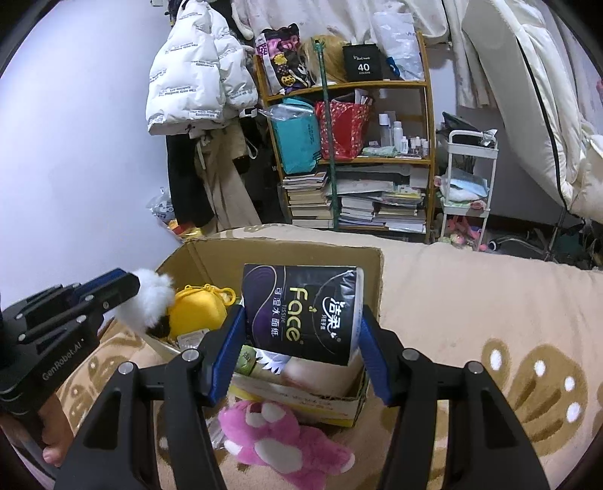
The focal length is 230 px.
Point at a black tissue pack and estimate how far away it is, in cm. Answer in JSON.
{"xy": [302, 309], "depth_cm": 10.5}
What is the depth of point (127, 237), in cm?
92.2
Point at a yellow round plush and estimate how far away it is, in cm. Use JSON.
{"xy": [196, 313], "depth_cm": 24.3}
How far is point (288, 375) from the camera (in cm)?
15.9
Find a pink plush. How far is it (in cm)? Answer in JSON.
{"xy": [286, 441], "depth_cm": 13.8}
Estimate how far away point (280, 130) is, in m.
0.849
